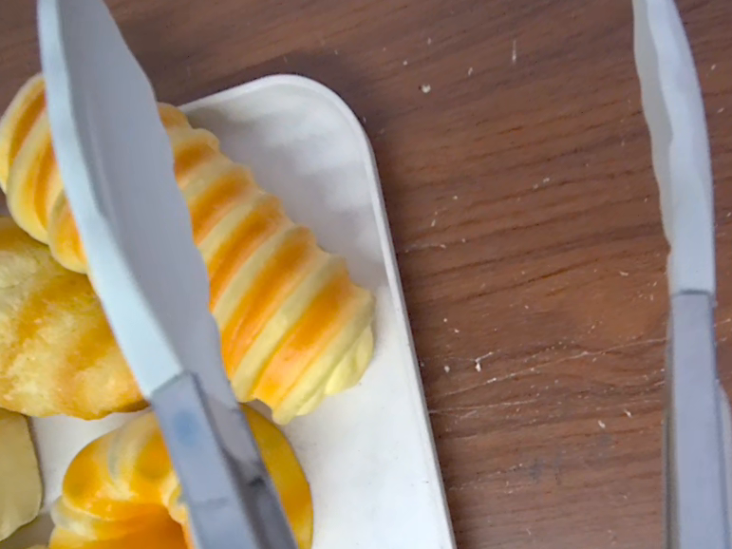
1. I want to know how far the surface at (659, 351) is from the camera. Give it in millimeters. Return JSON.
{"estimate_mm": 231}
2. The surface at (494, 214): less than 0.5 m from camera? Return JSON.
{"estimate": true}
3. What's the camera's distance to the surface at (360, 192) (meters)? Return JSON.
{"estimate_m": 0.268}
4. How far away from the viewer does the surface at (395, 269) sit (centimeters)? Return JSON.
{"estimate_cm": 26.1}
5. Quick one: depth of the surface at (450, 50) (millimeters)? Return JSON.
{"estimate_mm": 266}
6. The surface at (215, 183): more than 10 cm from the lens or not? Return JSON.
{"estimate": true}
